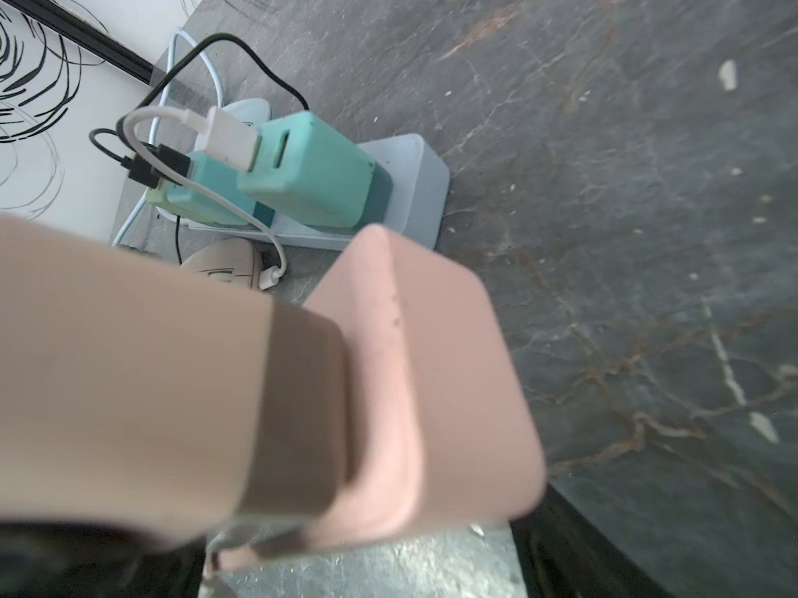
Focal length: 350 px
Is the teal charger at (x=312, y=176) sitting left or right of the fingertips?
Left
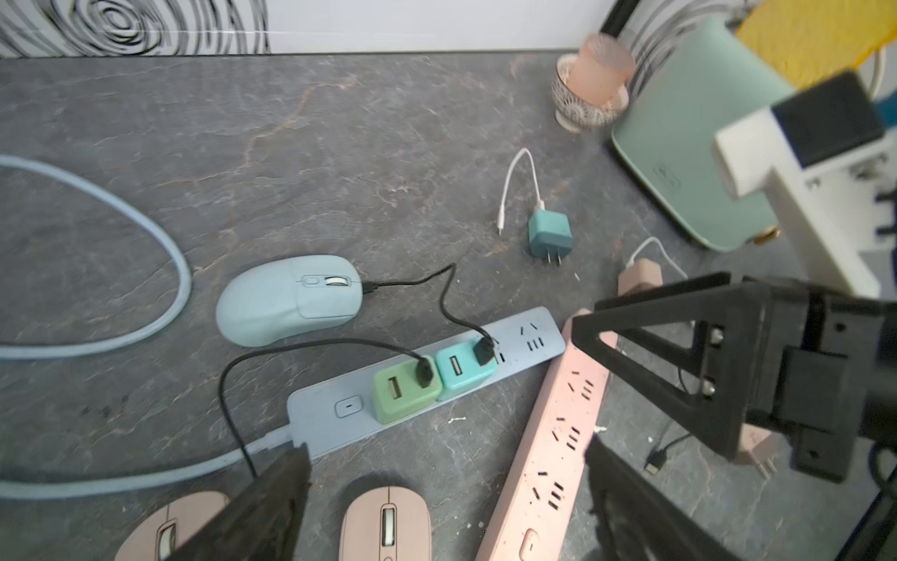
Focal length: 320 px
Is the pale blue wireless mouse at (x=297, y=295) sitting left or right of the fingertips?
Left
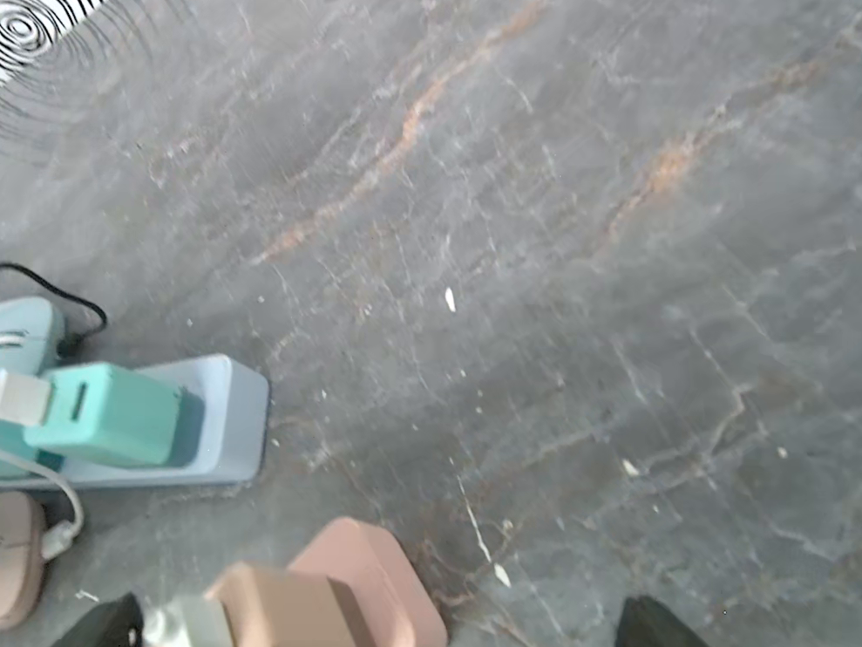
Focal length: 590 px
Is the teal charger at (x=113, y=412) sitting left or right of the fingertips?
Left
